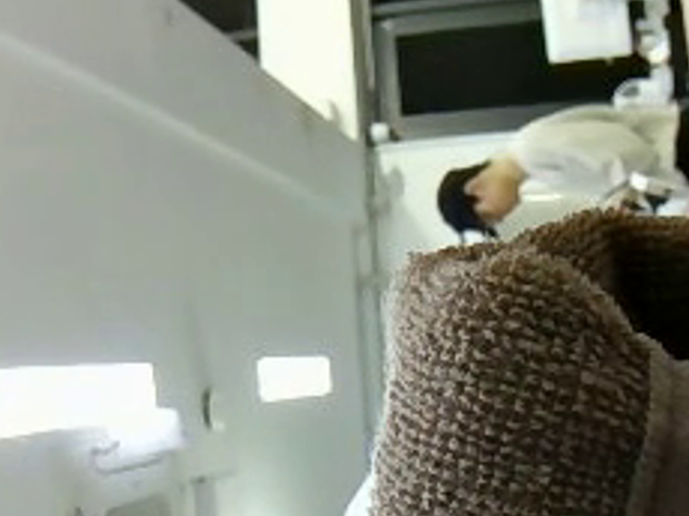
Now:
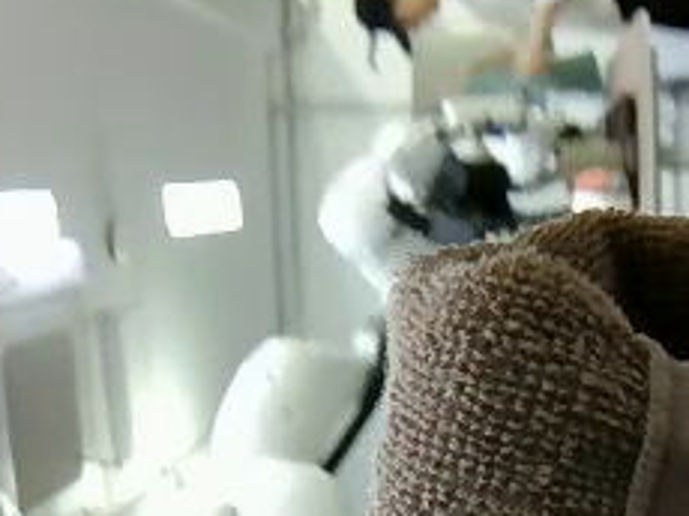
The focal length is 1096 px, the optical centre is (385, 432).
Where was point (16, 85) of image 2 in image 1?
[114, 257]
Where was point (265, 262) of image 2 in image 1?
[357, 430]
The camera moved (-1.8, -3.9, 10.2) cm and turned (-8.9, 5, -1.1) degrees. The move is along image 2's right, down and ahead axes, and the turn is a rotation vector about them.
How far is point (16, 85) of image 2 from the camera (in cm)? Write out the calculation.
Same point in image 1: (114, 257)
Lens distortion: too large to triangulate
Estimated depth ≈ 308.8 cm
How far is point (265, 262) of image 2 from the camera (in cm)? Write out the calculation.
Same point in image 1: (357, 430)
Lens distortion: small
Corrected for the turn = (357, 430) rotated by (8.9, -5, 1.1) degrees = (261, 256)
Parallax in y = 256 - 262 = -6 px, too small to triangulate
Estimated depth ≈ 556.0 cm
